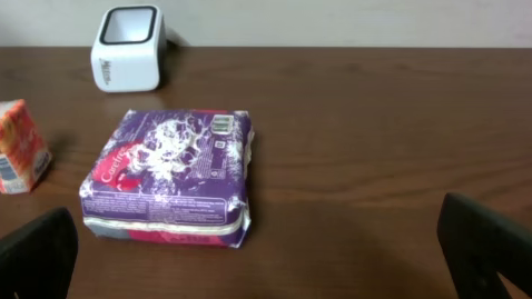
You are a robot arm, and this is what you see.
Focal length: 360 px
### Which one's closer to the fingers, the orange box at <5, 137> or the white scanner at <129, 43>? Reply in plain English.
The nearer one: the orange box.

